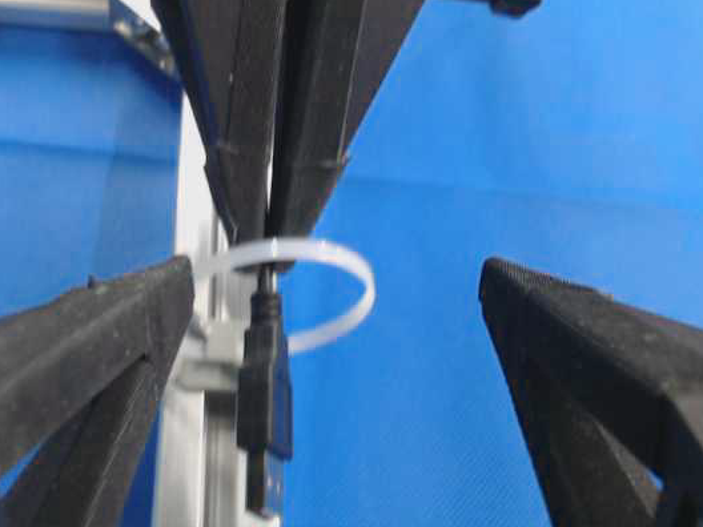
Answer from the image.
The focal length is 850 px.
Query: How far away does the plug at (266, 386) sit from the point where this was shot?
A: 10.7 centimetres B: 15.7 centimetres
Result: B: 15.7 centimetres
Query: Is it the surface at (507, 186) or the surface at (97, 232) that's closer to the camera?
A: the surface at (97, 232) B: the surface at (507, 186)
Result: A: the surface at (97, 232)
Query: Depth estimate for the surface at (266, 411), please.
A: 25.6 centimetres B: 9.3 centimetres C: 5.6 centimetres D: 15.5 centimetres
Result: D: 15.5 centimetres
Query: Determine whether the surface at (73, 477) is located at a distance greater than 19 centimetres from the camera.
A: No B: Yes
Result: A: No
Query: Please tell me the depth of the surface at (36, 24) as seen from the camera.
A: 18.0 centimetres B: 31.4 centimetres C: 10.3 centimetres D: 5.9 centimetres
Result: B: 31.4 centimetres
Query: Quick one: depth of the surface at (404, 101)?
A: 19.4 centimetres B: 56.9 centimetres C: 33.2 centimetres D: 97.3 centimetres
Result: C: 33.2 centimetres
